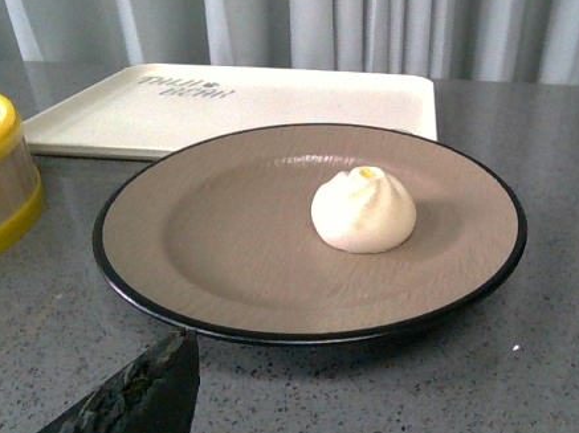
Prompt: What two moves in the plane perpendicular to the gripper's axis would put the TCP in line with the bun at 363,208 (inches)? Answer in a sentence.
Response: The alignment correction needed for the bun at 363,208 in gripper coordinates is 0.3 inches left and 2.3 inches down.

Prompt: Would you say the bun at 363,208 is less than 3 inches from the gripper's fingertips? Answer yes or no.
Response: No

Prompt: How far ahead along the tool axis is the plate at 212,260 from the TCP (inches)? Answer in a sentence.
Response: To be level with the plate at 212,260, the gripper must still advance 6.2 inches.

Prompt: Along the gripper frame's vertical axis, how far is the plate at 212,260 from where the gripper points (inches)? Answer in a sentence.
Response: The gripper's vertical error to the plate at 212,260, expressed in its own frame, is 3.4 inches down.

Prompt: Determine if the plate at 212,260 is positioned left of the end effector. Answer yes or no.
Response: Yes

